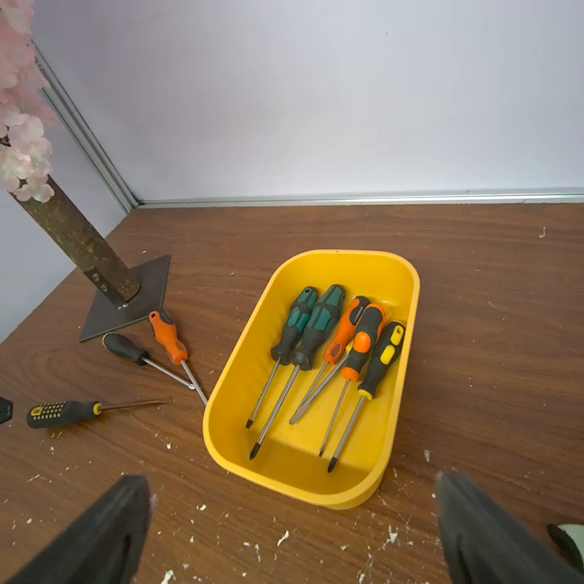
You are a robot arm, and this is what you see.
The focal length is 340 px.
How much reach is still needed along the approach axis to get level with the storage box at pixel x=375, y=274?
11.6 in
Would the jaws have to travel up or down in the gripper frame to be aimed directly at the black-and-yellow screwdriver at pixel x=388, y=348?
down
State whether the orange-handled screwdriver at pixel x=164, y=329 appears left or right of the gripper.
left
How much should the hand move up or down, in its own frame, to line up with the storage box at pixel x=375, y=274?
2.2 in down
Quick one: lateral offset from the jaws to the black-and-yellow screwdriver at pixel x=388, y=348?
4.1 in to the right
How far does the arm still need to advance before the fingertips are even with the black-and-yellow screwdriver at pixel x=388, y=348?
9.0 in
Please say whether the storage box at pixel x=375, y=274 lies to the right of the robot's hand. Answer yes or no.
yes
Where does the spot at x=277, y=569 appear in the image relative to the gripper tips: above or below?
below
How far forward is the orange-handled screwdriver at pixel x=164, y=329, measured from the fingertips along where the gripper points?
13.6 in
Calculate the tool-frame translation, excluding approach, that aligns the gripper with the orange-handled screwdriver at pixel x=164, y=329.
6.7 in to the left / 6.1 in down
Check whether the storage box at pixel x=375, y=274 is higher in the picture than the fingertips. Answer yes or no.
yes
